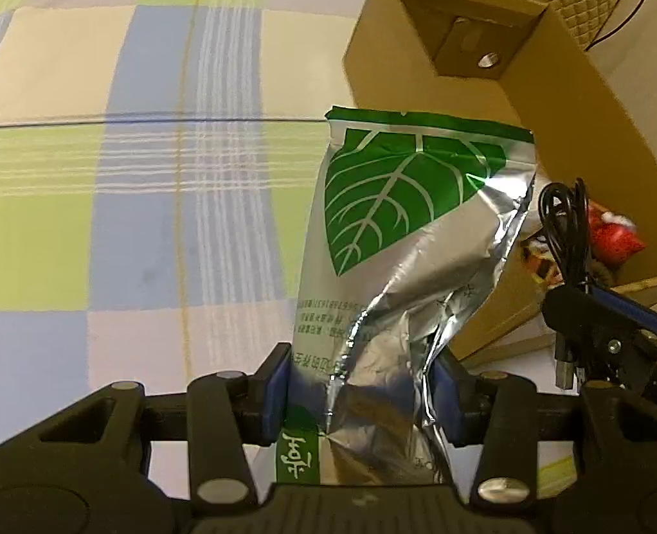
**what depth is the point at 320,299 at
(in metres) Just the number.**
0.133

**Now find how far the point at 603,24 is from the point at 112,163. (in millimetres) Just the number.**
995

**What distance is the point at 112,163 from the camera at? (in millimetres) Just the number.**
362

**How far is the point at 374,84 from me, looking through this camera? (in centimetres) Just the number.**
41.0

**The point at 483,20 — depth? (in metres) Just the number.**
0.440

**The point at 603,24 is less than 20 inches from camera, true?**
no

